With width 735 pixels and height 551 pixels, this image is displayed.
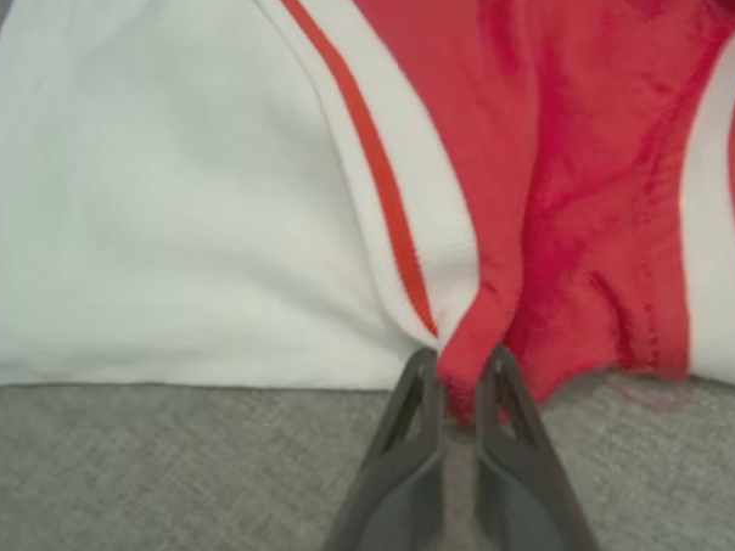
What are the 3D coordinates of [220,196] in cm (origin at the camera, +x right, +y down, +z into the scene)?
(-2.8, -1.5, 12.0)

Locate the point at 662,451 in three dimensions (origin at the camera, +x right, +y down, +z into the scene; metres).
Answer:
(0.048, 0.029, 0.091)

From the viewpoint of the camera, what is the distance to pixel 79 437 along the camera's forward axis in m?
0.109

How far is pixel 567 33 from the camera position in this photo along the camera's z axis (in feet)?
0.400

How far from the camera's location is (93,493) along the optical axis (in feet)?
0.337

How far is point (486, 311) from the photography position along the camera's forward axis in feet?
0.322

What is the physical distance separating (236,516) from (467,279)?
54 millimetres

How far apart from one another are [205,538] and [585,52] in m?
0.114

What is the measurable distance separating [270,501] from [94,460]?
0.108 ft

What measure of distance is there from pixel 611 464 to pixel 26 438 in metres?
0.102

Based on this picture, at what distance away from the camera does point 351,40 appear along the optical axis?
0.378 ft

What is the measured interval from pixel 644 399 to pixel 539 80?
0.065 metres

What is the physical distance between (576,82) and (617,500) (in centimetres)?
7.9

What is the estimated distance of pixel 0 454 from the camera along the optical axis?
0.110 metres

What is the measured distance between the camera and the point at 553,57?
0.393 ft

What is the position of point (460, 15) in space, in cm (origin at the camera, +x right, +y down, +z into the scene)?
(1.8, -5.1, 11.9)

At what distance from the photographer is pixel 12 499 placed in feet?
0.345

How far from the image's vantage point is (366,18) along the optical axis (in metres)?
0.117
